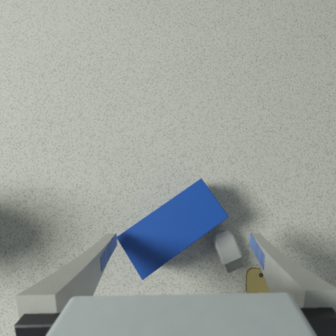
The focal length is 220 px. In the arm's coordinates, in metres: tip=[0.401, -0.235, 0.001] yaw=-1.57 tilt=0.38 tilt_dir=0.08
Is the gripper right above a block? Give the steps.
Block: pixel (171, 228)
Where the gripper would land: (184, 238)
Offset right in the image ≈ -0.010 m
Offset up in the image ≈ 0.007 m
Image right, in the arm's axes = (cos(yaw), sin(yaw)) = (cos(-1.57), sin(-1.57)) = (0.001, -1.000)
Image up, in the arm's axes = (-sin(yaw), cos(yaw)) = (1.000, 0.001)
Move = offset right × image right + offset up × image up = -0.010 × (0.001, -1.000) + 0.007 × (1.000, 0.001) = (0.007, 0.010) m
New position = tip + move = (0.401, -0.235) + (0.007, 0.010) = (0.408, -0.225) m
Length of the move = √(0.007² + 0.010²) = 0.012 m
Lined up (within 0.02 m)? 0.012 < 0.02, so yes
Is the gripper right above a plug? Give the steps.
Plug: pixel (228, 250)
Where the gripper would land: (184, 238)
Offset right in the image ≈ 0.037 m
Offset up in the image ≈ -0.014 m
Image right, in the arm's axes = (cos(yaw), sin(yaw)) = (cos(-1.57), sin(-1.57)) = (0.001, -1.000)
Image up, in the arm's axes = (-sin(yaw), cos(yaw)) = (1.000, 0.001)
Move = offset right × image right + offset up × image up = 0.037 × (0.001, -1.000) + (-0.014) × (1.000, 0.001) = (-0.014, -0.037) m
New position = tip + move = (0.401, -0.235) + (-0.014, -0.037) = (0.387, -0.272) m
Length of the move = √((-0.014)² + (-0.037)²) = 0.040 m
Lined up (within 0.02 m)? 0.040 ≥ 0.02, so no
